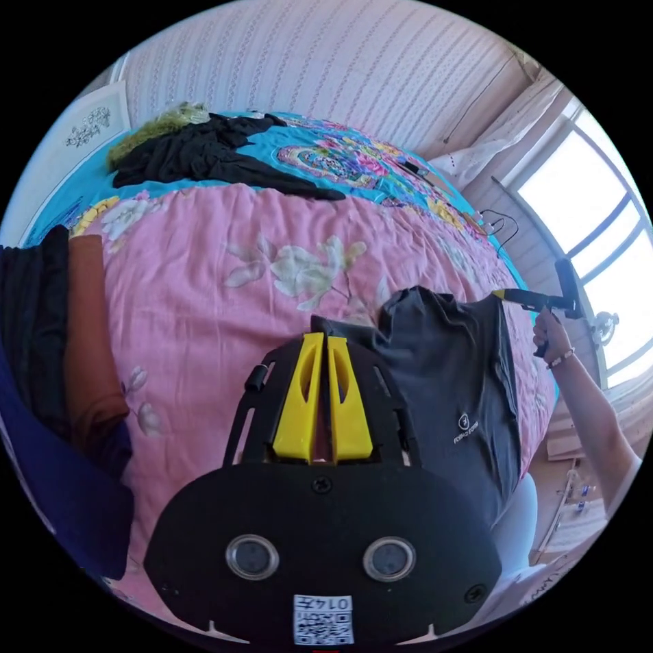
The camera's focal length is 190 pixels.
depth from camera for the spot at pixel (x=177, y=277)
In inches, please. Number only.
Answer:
9.4
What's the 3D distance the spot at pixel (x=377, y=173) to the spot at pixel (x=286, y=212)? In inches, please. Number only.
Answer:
24.9
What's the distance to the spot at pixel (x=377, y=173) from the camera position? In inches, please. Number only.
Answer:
27.6
